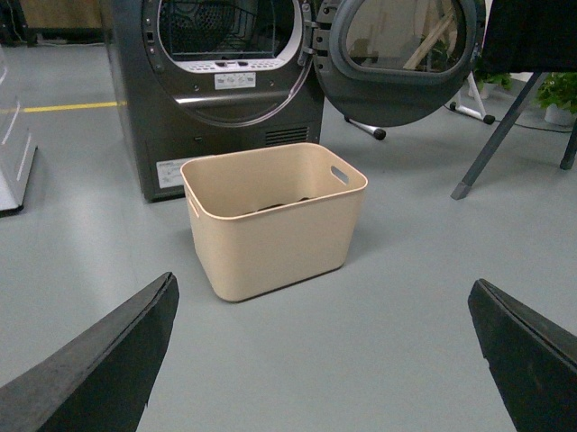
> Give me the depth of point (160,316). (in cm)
It's about 8.9 centimeters away.
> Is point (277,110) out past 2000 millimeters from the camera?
No
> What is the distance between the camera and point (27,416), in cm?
Around 5.5 centimeters.
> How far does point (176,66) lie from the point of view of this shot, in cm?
About 95.5 centimeters.
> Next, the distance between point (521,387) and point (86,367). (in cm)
roughly 9.2 centimeters
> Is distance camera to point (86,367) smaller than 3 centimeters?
No
